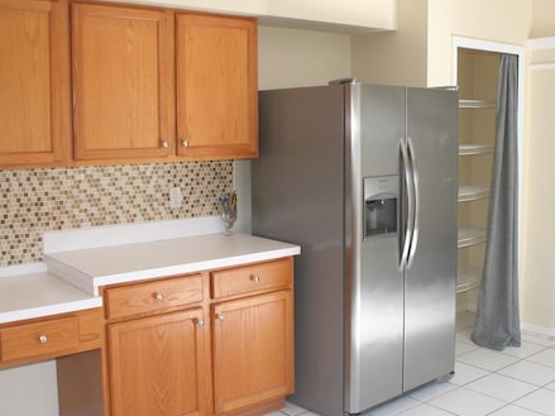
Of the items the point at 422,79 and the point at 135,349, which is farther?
the point at 422,79

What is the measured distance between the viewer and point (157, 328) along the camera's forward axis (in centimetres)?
297

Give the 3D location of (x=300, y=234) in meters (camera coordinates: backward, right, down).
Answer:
(-3.46, 0.12, 0.14)

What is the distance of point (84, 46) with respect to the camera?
2939 mm

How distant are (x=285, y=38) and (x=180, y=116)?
1050mm

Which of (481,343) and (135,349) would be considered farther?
(481,343)

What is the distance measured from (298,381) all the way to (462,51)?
2.69 meters

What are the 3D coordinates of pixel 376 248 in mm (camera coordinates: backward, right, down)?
(-3278, 488, 199)

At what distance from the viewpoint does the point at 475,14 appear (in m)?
4.11

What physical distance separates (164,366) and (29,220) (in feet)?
3.06

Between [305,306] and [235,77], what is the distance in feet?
4.07

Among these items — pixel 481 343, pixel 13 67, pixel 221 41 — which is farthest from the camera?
pixel 481 343

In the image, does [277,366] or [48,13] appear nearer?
[48,13]

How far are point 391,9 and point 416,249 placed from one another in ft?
4.92

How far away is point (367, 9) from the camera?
3.84 metres

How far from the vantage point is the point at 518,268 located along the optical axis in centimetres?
466

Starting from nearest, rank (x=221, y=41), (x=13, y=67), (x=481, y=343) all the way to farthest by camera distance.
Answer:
(x=13, y=67), (x=221, y=41), (x=481, y=343)

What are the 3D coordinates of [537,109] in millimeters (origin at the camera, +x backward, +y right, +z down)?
(-4513, 1805, -683)

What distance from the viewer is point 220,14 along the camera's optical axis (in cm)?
335

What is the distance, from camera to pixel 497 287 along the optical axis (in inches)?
172

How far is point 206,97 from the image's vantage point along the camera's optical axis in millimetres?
3346

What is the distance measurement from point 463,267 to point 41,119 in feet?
10.7

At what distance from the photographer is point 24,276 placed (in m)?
3.14
